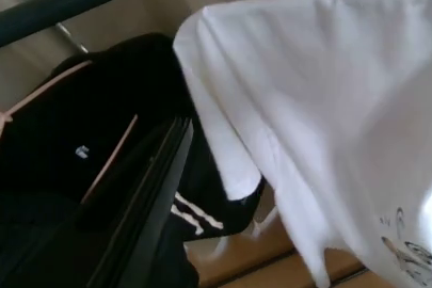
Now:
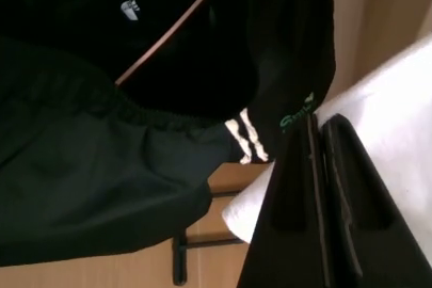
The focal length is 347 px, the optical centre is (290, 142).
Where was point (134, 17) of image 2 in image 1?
[85, 156]
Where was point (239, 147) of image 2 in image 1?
[186, 222]
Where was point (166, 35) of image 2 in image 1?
[110, 160]
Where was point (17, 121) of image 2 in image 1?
[19, 238]
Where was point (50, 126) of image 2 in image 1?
[40, 236]
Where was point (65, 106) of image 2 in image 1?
[47, 221]
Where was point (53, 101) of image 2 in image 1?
[39, 220]
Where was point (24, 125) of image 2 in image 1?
[23, 240]
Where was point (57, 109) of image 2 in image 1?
[42, 224]
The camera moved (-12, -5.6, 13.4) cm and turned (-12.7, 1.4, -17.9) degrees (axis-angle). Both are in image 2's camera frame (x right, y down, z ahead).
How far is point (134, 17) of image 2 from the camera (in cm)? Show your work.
Same point in image 1: (85, 156)
Lens distortion: small
With the camera's turn undone = (85, 156) rotated by (12.7, -1.4, 17.9) degrees = (84, 10)
Shift in x = 84 − 134 = -50 px
Pixels from centre = 84 − 290 = -206 px
Depth = (focal length × move right − pixels from centre × move ahead) ÷ shift = (347 × (-12) − (-206) × 13.4) ÷ (-50) = (-4164 − (-2760.4)) ÷ (-50) = -1403.6 ÷ (-50) = 28.1 cm
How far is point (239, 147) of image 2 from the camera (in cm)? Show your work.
Same point in image 1: (186, 222)
Lens distortion: small
With the camera's turn undone = (186, 222) rotated by (12.7, -1.4, 17.9) degrees = (171, 109)
Shift in x = 171 − 239 = -68 px
Pixels from centre = 171 − 290 = -119 px
Depth = (focal length × move right − pixels from centre × move ahead) ÷ shift = (347 × (-12) − (-119) × 13.4) ÷ (-68) = (-4164 − (-1594.6)) ÷ (-68) = -2569.4 ÷ (-68) = 37.8 cm
